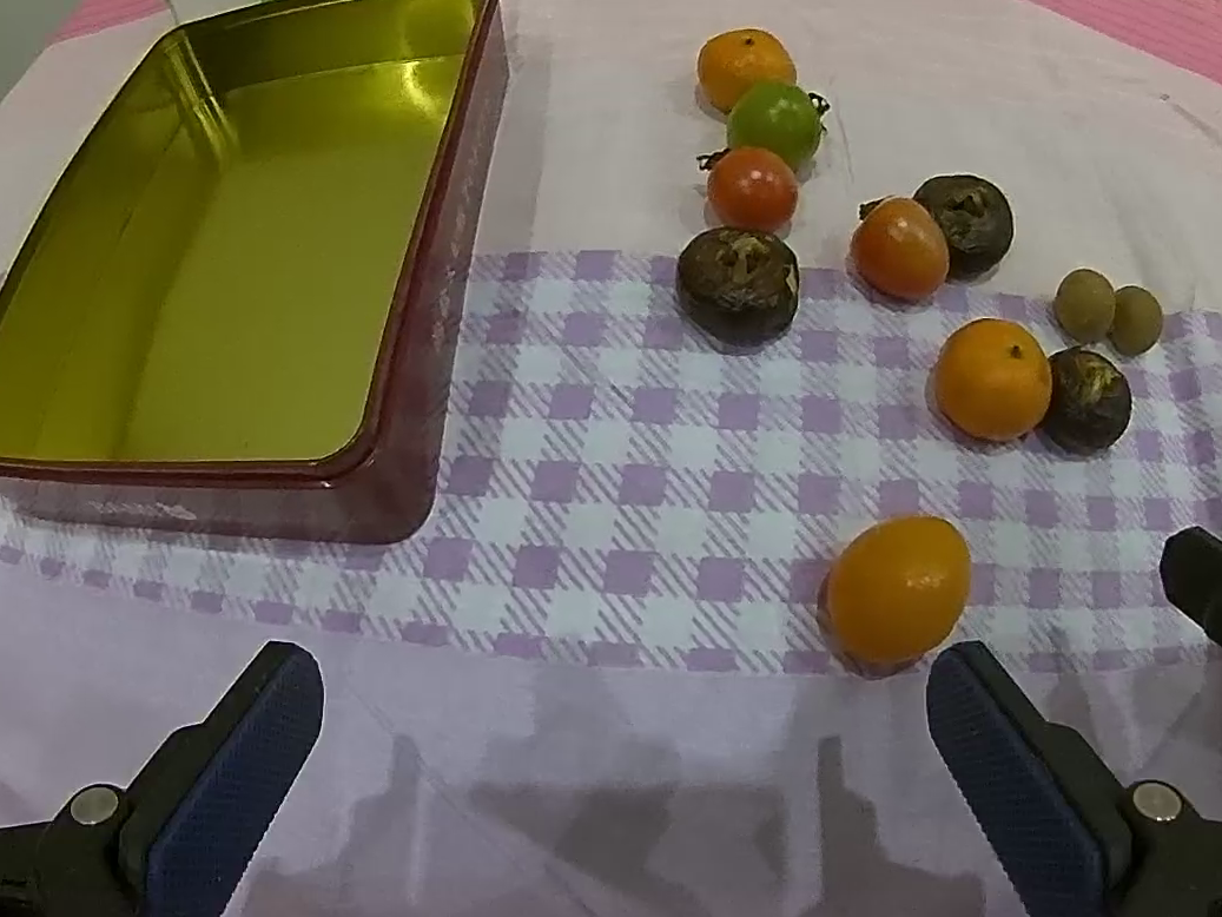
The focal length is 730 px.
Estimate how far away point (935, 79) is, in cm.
30.1
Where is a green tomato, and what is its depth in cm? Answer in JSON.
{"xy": [777, 118], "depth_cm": 24.4}
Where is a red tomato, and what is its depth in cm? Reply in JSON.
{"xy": [750, 182], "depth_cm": 23.6}
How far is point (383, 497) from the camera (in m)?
0.183
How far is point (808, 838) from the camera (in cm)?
16.8
